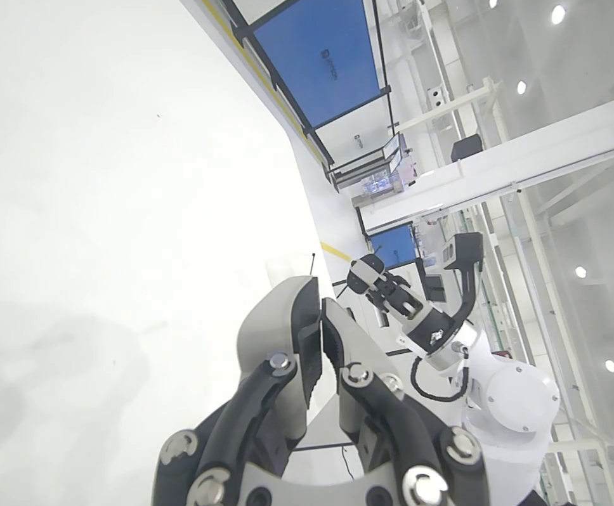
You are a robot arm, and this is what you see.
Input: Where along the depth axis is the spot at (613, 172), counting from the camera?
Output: 2.55 m
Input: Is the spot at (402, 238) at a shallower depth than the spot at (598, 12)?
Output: no
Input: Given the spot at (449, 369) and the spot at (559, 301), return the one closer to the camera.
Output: the spot at (449, 369)
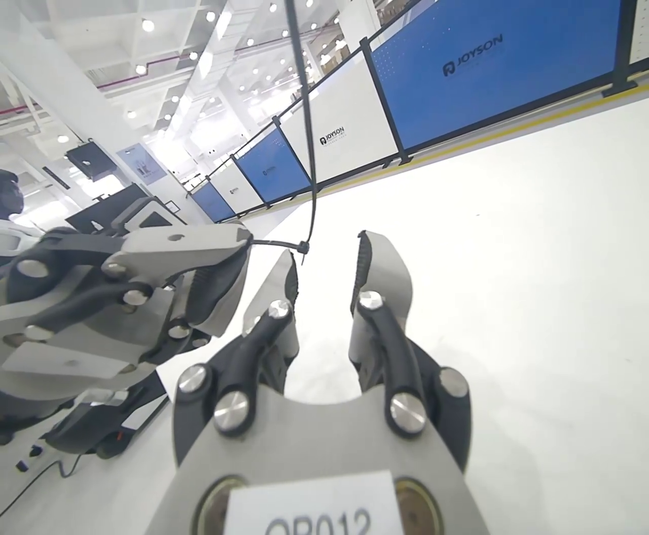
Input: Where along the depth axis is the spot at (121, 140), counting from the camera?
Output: 3.95 m
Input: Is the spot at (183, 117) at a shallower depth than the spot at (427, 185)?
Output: no
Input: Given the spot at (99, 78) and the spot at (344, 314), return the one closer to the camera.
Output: the spot at (344, 314)
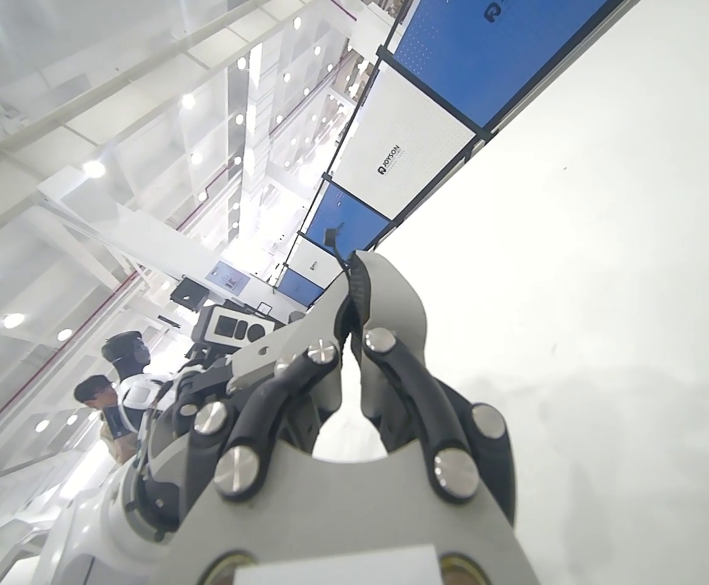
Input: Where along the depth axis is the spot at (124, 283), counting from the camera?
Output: 7.02 m
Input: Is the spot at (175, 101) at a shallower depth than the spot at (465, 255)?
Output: no
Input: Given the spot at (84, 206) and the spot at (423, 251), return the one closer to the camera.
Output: the spot at (423, 251)
